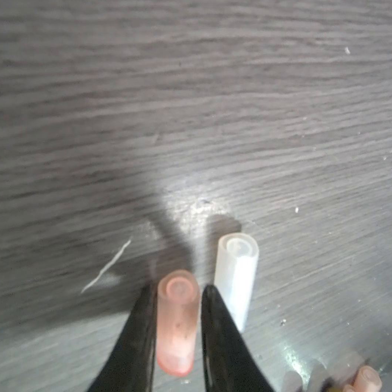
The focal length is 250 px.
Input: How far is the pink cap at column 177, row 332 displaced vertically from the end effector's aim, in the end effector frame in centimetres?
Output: 0.5 centimeters down
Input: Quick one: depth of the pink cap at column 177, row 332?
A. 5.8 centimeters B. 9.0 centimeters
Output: B
